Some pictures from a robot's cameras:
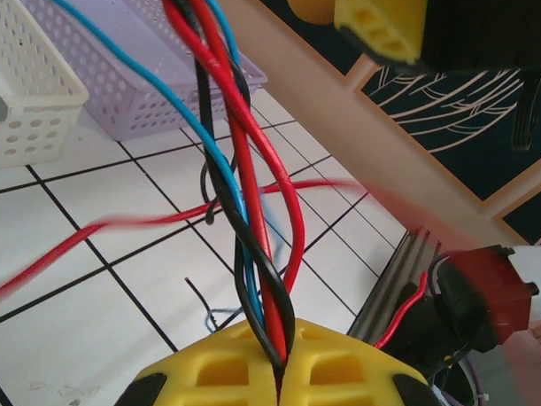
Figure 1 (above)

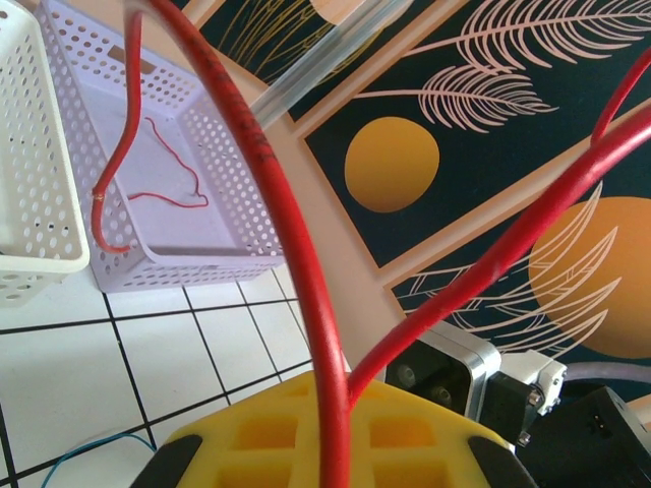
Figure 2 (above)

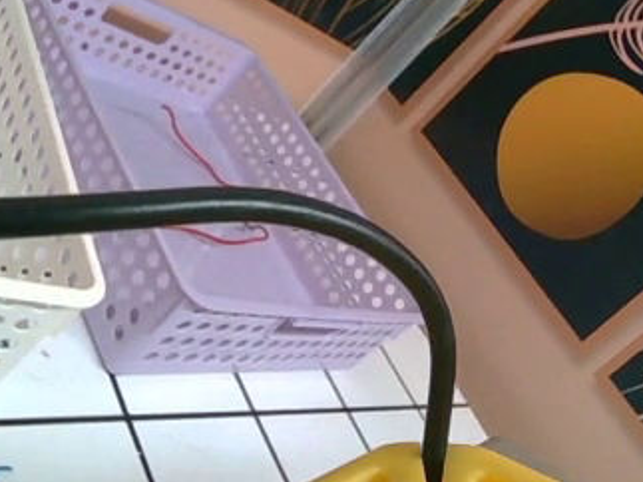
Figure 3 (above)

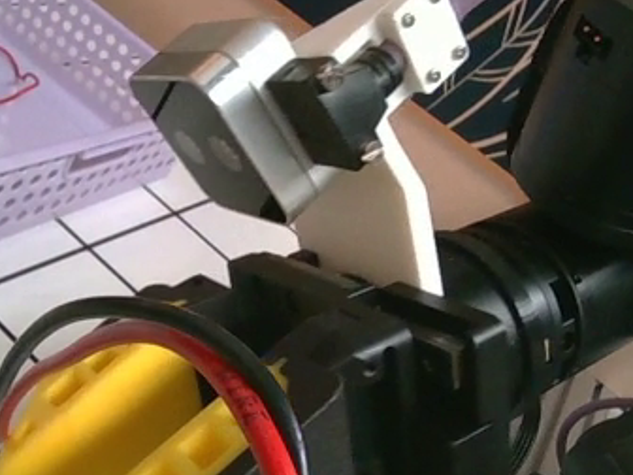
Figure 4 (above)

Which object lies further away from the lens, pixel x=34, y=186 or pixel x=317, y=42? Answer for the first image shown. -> pixel x=317, y=42
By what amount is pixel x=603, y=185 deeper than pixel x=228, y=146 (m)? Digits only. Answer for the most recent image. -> 0.034
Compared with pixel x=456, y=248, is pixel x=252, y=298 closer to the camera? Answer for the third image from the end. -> Yep.
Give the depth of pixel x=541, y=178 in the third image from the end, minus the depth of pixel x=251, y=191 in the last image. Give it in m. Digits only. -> 0.458
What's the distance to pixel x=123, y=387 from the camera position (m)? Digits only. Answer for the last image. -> 0.182
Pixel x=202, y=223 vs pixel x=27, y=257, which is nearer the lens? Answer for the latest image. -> pixel x=27, y=257
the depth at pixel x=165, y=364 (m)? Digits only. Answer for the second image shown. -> 0.389
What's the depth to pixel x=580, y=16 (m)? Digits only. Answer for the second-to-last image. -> 0.802
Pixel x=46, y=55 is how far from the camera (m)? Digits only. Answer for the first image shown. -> 0.306
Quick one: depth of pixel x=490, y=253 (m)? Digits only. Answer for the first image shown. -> 0.367
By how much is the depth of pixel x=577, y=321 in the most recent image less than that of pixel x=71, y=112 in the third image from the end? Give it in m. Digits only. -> 0.183
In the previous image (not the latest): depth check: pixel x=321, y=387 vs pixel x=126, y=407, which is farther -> pixel x=321, y=387
